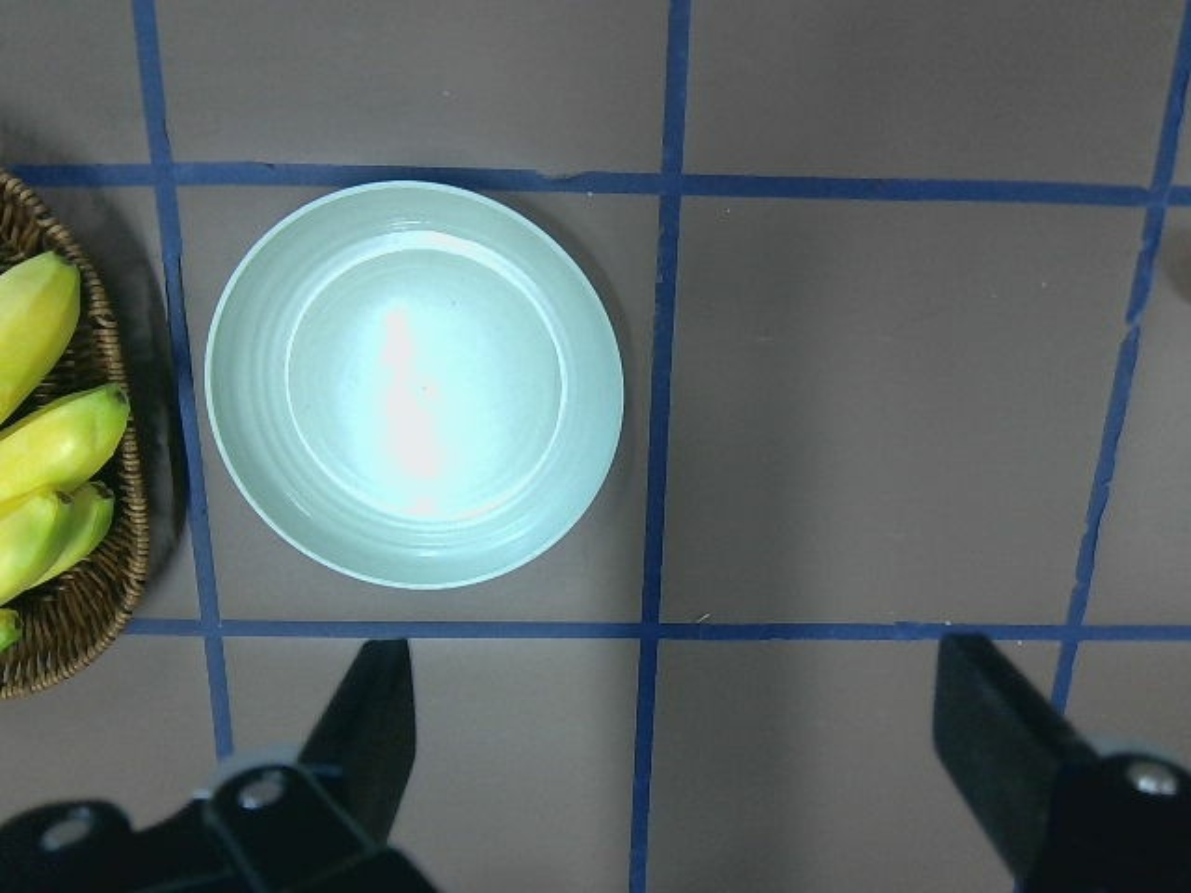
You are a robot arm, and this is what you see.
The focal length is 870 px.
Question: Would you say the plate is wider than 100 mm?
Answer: Yes.

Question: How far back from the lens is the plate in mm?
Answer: 428 mm.

